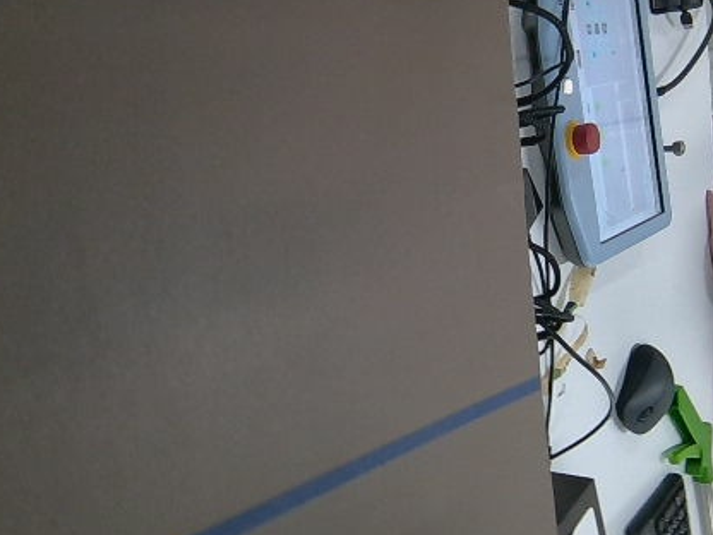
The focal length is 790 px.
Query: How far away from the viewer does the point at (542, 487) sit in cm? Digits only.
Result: 54.4
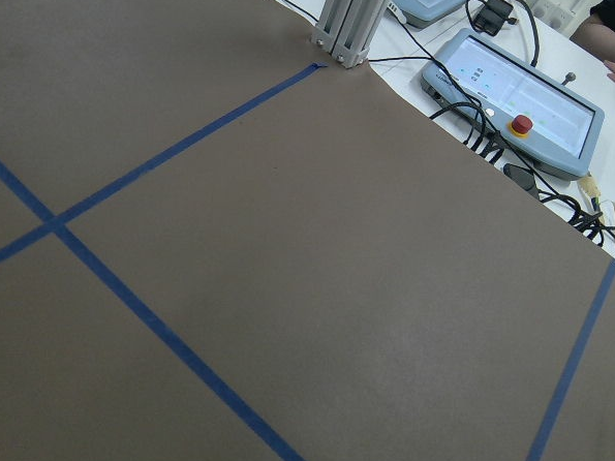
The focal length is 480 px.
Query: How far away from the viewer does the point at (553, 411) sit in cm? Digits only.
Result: 40.3
